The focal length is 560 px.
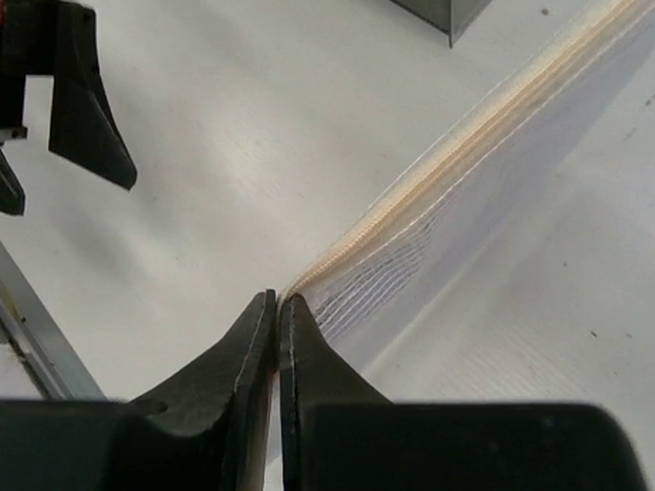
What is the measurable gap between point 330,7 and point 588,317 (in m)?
0.344

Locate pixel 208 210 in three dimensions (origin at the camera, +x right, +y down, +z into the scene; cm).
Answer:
(-10.2, -3.0, 47.2)

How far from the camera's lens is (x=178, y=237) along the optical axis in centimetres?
47.0

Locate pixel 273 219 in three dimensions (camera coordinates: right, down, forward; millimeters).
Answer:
(-45, -22, 458)

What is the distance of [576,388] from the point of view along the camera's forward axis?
37.8 centimetres

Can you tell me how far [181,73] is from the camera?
1.711 ft

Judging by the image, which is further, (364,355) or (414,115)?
(414,115)

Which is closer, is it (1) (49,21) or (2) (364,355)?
(1) (49,21)

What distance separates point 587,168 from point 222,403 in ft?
1.341

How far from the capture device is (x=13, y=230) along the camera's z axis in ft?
1.661

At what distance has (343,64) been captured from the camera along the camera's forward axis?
19.25 inches

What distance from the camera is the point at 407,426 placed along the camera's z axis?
0.109 ft

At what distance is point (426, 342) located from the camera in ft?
1.328

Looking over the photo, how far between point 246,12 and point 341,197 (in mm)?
219

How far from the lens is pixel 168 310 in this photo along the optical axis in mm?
451

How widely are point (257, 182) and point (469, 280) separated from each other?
0.190m

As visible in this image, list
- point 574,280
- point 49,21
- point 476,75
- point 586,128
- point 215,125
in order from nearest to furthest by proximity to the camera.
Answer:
point 49,21 → point 574,280 → point 586,128 → point 476,75 → point 215,125

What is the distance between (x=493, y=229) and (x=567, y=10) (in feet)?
0.655

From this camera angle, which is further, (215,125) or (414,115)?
(215,125)

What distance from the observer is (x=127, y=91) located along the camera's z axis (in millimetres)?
528

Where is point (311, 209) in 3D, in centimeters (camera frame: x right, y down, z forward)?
(-1.3, -2.9, 45.4)

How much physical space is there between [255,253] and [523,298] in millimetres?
207

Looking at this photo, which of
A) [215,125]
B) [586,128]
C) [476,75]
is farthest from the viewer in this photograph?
[215,125]
